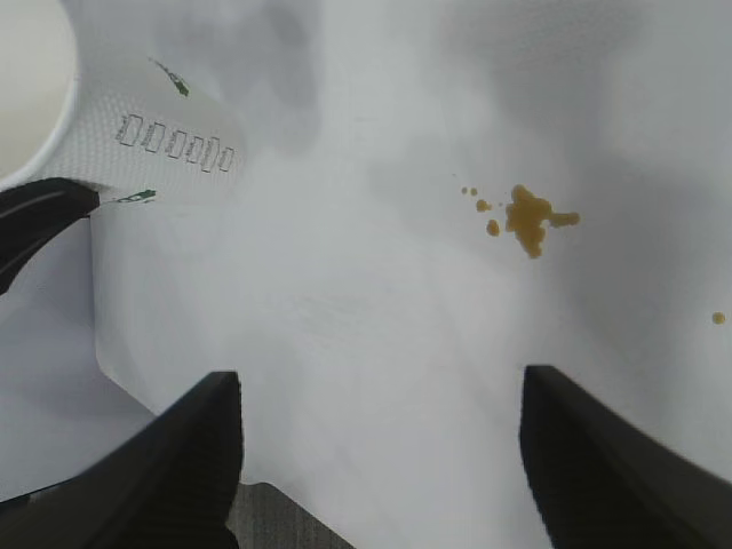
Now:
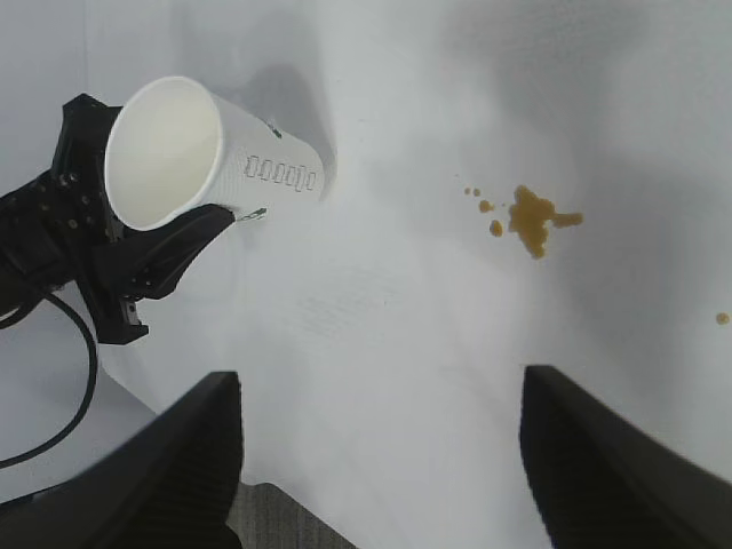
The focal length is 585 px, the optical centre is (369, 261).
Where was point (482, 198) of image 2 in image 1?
[479, 197]
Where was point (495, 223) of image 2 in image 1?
[492, 223]
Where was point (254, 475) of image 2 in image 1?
[251, 474]
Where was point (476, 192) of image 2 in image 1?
[473, 192]
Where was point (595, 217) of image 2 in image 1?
[592, 218]
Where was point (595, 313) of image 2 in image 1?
[592, 314]
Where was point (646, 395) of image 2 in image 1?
[643, 395]
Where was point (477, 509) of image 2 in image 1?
[474, 509]
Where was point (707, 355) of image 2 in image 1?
[704, 355]
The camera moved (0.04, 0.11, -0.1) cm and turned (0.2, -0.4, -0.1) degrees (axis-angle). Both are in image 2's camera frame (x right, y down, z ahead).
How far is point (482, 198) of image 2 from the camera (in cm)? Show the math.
Match in image 1: (479, 197)
Lens distortion: small
Without the rotation = (479, 197) rotated by (-0.2, 0.4, 0.1) degrees = (483, 199)
Shift in x = 483 - 482 = 1 px, too small to triangulate
Estimated depth ≈ 32.9 cm
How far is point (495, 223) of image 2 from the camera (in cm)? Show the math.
Match in image 1: (492, 223)
Lens distortion: small
Without the rotation = (492, 223) rotated by (-0.2, 0.4, 0.1) degrees = (496, 225)
Shift in y = 225 - 223 = 2 px, too small to triangulate
Estimated depth ≈ 32.5 cm
